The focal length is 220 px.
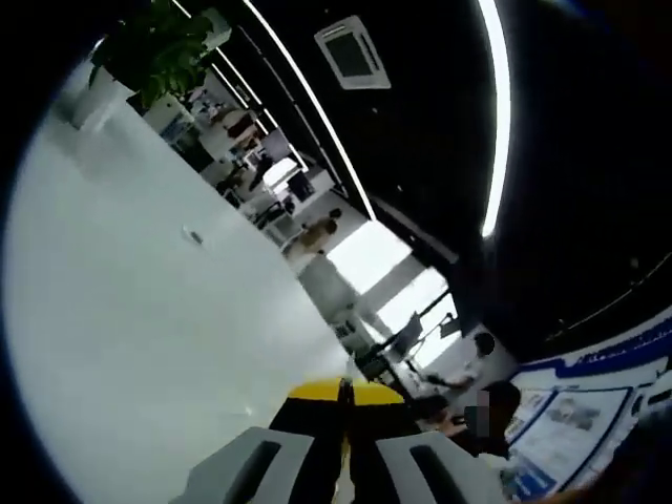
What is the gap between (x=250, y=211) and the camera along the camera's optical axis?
101.03 inches

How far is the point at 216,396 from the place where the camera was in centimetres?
20.8

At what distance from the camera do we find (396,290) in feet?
16.405

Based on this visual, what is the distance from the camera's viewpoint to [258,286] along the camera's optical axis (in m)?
0.604

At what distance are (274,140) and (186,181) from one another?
2.739m

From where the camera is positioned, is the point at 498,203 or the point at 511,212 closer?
the point at 498,203

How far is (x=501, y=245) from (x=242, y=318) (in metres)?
3.235

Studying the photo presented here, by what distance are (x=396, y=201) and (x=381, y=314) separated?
244.9 centimetres

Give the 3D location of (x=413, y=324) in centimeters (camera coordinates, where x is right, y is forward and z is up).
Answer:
(31.7, 102.1, -24.1)

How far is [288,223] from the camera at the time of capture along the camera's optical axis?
3103 mm

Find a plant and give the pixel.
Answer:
[147, 47]

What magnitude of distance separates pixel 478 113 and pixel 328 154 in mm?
4533

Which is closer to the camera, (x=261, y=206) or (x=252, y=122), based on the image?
(x=252, y=122)

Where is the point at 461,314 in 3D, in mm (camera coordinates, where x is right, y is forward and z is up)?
(579, 1013, -201)

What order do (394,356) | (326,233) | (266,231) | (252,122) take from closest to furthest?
(394,356) → (252,122) → (266,231) → (326,233)

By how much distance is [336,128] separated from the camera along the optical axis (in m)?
3.578

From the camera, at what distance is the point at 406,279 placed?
5.035 m

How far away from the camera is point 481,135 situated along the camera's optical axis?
5.073 ft
